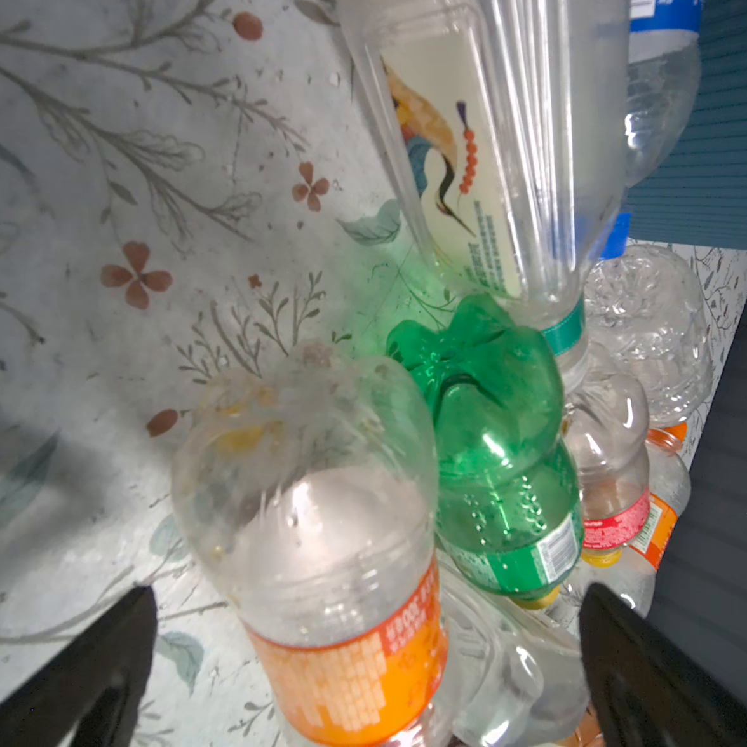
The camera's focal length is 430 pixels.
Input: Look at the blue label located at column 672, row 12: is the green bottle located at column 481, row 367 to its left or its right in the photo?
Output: left
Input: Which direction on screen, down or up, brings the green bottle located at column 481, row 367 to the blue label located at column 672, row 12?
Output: up
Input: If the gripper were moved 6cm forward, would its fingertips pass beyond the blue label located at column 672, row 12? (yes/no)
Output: No
